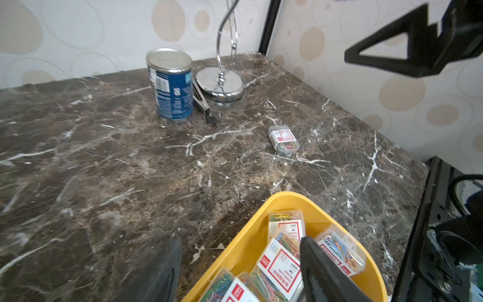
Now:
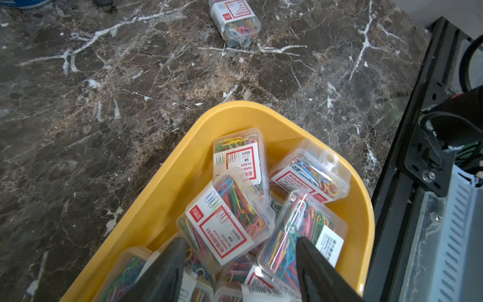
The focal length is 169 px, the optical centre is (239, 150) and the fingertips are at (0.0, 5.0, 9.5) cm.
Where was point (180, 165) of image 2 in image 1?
[252, 227]
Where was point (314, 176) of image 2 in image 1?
[340, 251]
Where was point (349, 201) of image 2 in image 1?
[366, 276]
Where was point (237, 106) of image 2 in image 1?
[290, 194]
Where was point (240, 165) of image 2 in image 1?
[288, 232]
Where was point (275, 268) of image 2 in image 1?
out of view
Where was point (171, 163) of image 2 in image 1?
[250, 224]
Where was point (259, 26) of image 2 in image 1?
[298, 146]
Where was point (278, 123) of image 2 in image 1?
[315, 210]
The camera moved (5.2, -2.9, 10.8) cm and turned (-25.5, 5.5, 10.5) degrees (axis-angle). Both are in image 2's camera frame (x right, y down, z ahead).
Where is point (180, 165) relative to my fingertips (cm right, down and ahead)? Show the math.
Match in image 1: (252, 227)
Lens distortion: small
With the camera's turn undone = (252, 227) rotated by (25.5, -5.5, -10.5) degrees = (241, 145)
Disparity in x = 241 − 180 = 61 px
Pixels from centre = 241 − 239 = 2 px
Depth = (focal length × move right − pixels from centre × move ahead) / disparity = (169 × 5.2 − 2 × 10.8) / 61 = (878.8 − 21.6) / 61 = 857.2 / 61 = 14.1 cm
Right of the camera = (x − centre x) × depth / focal length = (180 − 239) × 14.1 / 169 = -4.9 cm
Down from the camera = (y − centre y) × depth / focal length = (165 − 150) × 14.1 / 169 = 1.3 cm
From the fingertips = (right, down, depth) − fingertips = (-4.9, 1.3, 14.1) − (0.0, 5.0, 9.5) = (-4.9, -3.7, 4.6) cm
Between the fingers? no
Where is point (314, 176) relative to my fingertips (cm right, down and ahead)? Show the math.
Match in image 1: (340, 251)
Lens distortion: small, but non-square pixels can throw off triangulation
Estimated depth ≈ 14.5 cm
Right of the camera = (x − centre x) × depth / focal length = (314 − 239) × 14.5 / 169 = 6.4 cm
Down from the camera = (y − centre y) × depth / focal length = (176 − 150) × 14.5 / 169 = 2.2 cm
From the fingertips = (right, down, depth) − fingertips = (6.4, 2.2, 14.5) − (0.0, 5.0, 9.5) = (6.4, -2.8, 5.0) cm
Between the fingers? no
